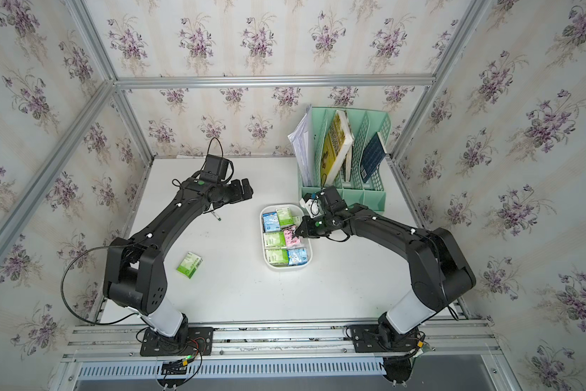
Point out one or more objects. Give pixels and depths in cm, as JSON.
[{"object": "white paper stack", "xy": [301, 137], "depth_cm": 89.3}, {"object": "aluminium frame profiles", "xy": [92, 114], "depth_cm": 81.0}, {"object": "dark blue notebook", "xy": [375, 151], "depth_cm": 105.4}, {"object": "thin book in organizer", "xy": [349, 158], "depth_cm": 102.8}, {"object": "yellow book", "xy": [341, 137], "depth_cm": 93.0}]
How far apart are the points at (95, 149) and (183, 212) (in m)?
0.56
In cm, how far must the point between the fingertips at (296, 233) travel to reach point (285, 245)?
5.5
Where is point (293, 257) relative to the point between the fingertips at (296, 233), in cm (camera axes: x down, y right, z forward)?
8.1, -1.0, -1.6
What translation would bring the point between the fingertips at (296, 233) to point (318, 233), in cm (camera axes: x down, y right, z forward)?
-1.9, 5.7, -9.8
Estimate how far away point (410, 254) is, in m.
0.48
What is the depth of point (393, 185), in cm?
114.2
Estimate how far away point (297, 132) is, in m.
0.90
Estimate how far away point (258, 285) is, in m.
0.86
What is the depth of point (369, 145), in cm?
111.2
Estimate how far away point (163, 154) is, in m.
1.25
